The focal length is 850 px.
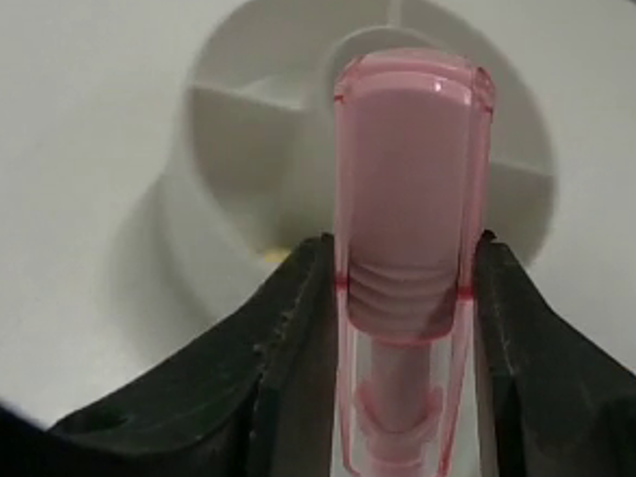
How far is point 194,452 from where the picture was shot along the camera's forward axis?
0.213 ft

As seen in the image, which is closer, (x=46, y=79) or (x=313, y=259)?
(x=313, y=259)

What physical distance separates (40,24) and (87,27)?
21 mm

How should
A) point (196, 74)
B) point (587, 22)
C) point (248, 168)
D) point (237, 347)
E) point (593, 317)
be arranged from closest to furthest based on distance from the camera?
1. point (237, 347)
2. point (196, 74)
3. point (248, 168)
4. point (593, 317)
5. point (587, 22)

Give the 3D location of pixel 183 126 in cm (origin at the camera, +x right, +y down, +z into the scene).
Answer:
(-4.6, -3.9, 30.2)

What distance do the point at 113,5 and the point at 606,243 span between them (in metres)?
0.28

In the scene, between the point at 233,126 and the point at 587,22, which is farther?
the point at 587,22

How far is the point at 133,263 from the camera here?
376mm

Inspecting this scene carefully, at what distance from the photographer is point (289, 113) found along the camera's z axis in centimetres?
31.7

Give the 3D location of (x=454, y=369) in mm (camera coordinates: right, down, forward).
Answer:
(25, 24, 158)

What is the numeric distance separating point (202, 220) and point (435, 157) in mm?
177

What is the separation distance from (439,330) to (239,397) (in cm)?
7.0

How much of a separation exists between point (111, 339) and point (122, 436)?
0.973ft

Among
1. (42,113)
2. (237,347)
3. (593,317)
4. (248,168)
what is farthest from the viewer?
(593,317)

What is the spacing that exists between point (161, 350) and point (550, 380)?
29.4 cm

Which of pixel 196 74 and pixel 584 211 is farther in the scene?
pixel 584 211

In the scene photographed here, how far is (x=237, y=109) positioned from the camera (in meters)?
0.32

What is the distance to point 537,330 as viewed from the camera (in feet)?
0.33

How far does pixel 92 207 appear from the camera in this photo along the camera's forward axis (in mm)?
382

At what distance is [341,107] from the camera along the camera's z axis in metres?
0.14

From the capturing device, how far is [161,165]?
399 mm

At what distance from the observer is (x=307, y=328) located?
10.8 centimetres

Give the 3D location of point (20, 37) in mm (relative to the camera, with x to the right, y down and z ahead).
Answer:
(-135, -93, 407)
